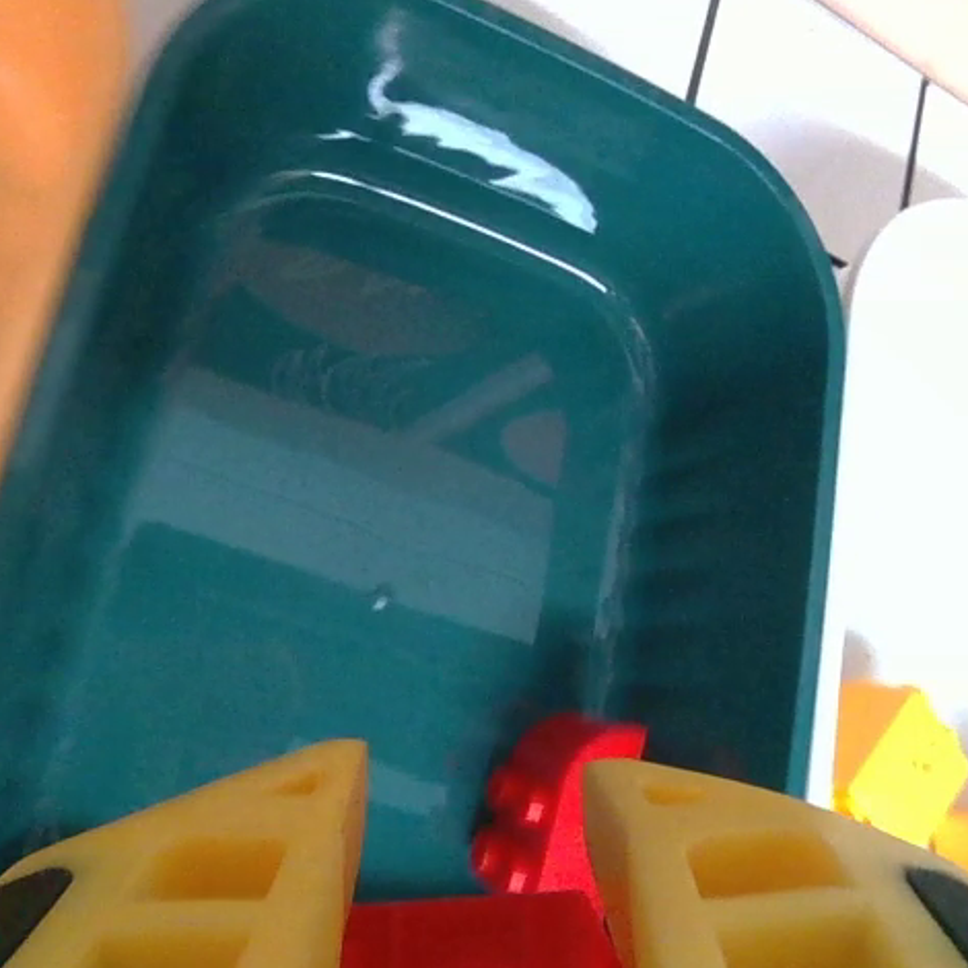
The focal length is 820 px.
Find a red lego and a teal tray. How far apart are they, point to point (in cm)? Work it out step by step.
Red lego: at (530, 851), depth ≈ 6.8 cm
Teal tray: at (425, 445), depth ≈ 22.1 cm
Difference across the image ≈ 4.4 cm
Depth difference = 22.1 − 6.8 = 15.3 cm
Total distance = √(difference across the image² + depth difference²) = √(4.4² + 15.3²) = 15.9 cm
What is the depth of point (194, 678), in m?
0.191
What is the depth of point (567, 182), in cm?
21.0
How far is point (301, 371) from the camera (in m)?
0.210
